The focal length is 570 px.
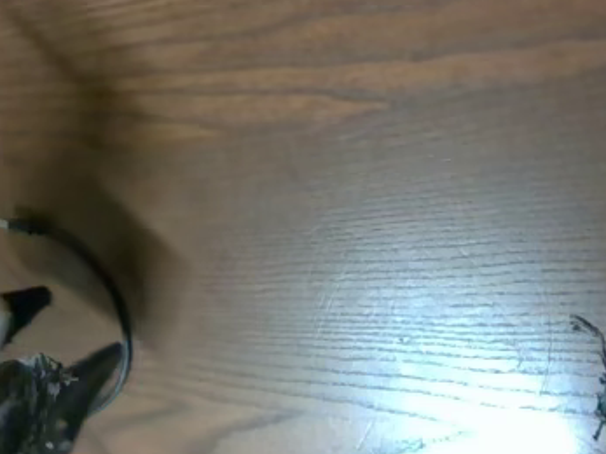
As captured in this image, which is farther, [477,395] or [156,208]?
[156,208]

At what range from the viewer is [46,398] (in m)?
0.10

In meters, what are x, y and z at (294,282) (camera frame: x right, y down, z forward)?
(-0.005, 0.032, 0.337)

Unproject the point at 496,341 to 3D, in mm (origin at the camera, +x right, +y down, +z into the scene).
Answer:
(101, 59, 297)

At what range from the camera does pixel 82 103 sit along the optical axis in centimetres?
37.2

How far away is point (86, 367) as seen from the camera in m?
0.34

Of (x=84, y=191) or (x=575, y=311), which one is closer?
(x=575, y=311)

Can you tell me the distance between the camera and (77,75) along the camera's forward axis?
1.208 feet

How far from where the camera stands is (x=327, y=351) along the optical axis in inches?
13.36

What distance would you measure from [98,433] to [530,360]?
0.32 meters

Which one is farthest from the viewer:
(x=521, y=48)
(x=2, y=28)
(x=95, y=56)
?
(x=2, y=28)

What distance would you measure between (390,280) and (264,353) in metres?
0.10

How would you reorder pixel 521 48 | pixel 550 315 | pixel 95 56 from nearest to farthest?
pixel 521 48 → pixel 550 315 → pixel 95 56

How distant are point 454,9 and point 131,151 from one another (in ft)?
0.70

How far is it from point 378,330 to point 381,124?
0.12m

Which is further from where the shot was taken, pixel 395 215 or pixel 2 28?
pixel 2 28

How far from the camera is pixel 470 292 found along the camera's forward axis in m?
0.30

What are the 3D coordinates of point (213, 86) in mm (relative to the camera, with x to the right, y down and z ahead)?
(-52, -83, 330)

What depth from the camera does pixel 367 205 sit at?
30.9 cm

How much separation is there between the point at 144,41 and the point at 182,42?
0.03 metres

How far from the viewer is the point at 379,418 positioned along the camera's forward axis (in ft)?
1.10

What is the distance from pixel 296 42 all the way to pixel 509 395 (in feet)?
0.72

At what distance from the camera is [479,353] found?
0.30m
